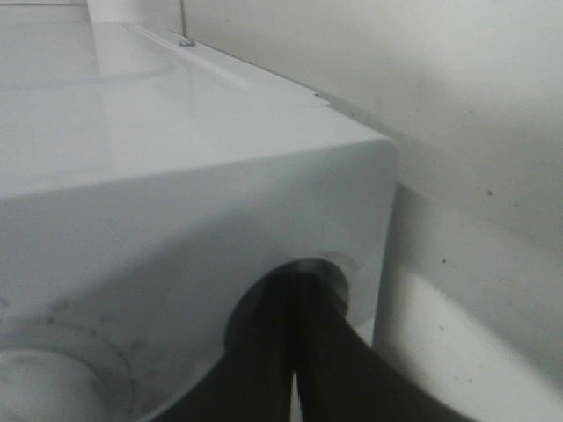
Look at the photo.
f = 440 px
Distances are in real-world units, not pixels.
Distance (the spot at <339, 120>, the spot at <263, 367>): 0.07 meters
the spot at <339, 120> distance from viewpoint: 0.11 meters
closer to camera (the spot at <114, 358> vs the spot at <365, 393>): The spot at <365, 393>
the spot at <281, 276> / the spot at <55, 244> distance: 0.05 meters
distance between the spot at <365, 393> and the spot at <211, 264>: 0.04 meters
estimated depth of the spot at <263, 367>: 0.07 meters
